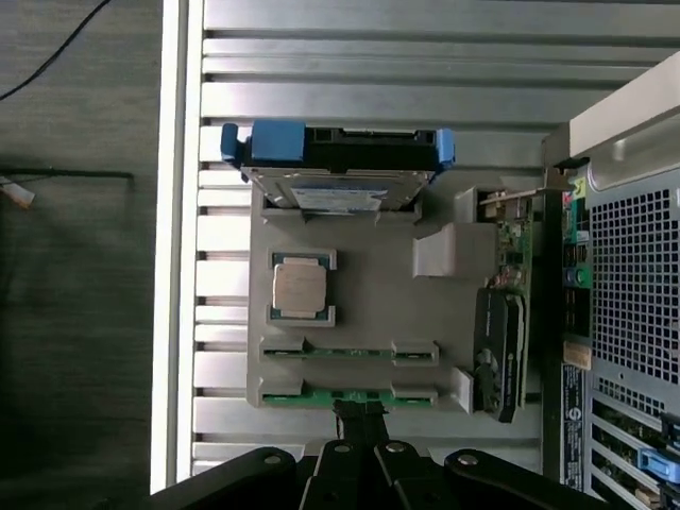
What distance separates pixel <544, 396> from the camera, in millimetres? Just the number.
350

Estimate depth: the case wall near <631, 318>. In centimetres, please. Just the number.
27.0

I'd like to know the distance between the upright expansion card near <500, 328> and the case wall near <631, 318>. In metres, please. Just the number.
0.081

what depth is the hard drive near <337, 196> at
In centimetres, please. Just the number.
27.6

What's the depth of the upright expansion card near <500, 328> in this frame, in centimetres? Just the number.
29.2

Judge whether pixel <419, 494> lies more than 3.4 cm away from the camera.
Yes

